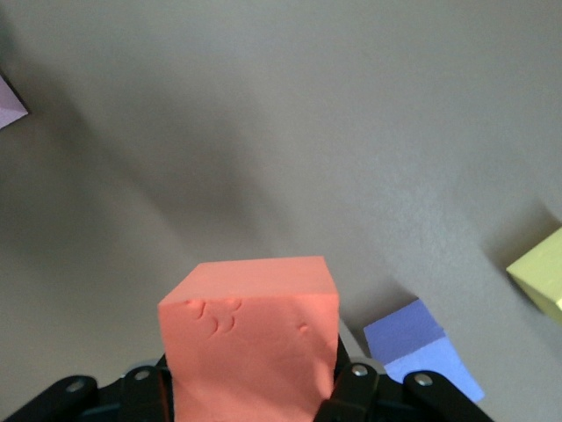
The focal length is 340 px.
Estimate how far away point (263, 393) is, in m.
0.114
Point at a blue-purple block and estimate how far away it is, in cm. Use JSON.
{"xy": [407, 340], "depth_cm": 26.5}
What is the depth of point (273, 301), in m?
0.110
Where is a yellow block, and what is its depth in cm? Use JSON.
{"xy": [537, 272], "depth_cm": 26.5}
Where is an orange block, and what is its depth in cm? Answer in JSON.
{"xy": [248, 327], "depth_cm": 11.1}
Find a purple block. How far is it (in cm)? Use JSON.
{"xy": [12, 110], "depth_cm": 28.0}
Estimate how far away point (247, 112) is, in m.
0.282
